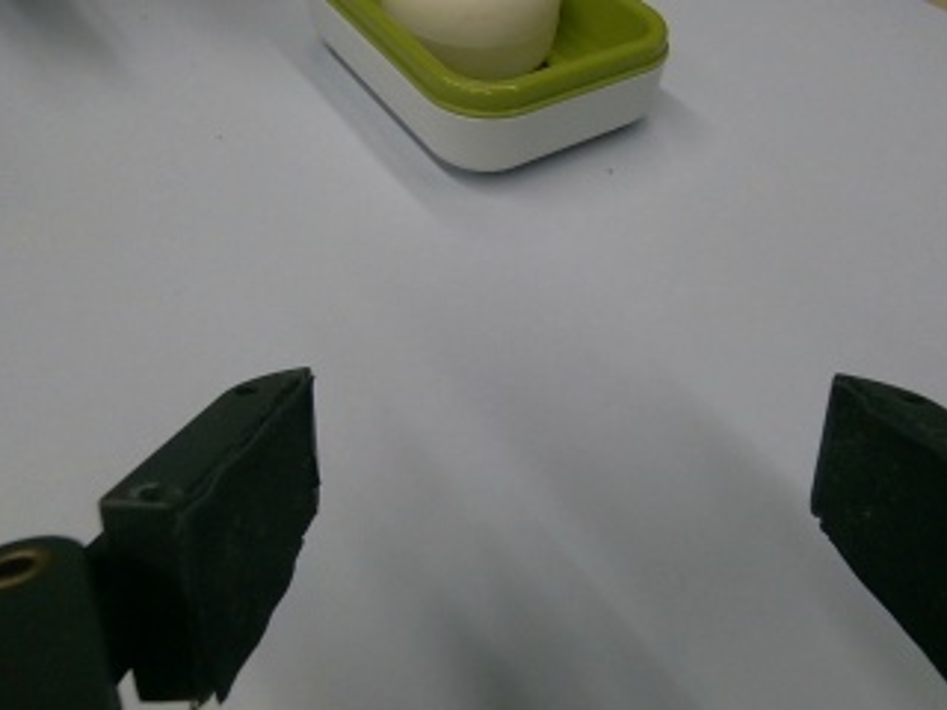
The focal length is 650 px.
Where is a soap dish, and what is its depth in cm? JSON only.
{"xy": [486, 125], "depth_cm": 19.9}
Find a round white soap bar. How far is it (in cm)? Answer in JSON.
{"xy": [486, 36], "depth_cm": 21.6}
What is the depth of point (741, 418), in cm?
16.9
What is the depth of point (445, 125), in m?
0.203
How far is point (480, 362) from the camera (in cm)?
17.6
